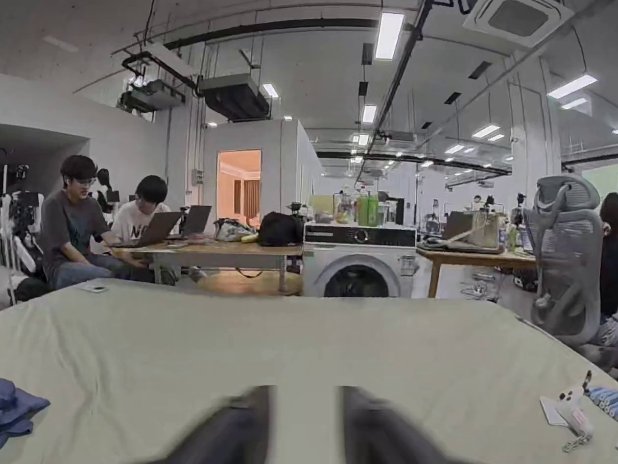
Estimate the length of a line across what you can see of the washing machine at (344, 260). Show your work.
Real size ≈ 59.7 cm
Edges: (304, 259), (418, 262)
Apparent size = √((418 − 304)² + (262 − 259)²) = 114 px
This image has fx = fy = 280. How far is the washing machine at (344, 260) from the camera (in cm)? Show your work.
Depth = focal length × real size ÷ apparent size = 280 × 59.7 ÷ 114 = 146.6 cm
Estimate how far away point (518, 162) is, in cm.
490.9
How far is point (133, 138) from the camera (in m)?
4.718
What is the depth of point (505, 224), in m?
1.377
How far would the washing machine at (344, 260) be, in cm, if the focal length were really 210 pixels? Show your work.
Depth = focal length × real size ÷ apparent size = 210 × 59.7 ÷ 114 = 110.0 cm
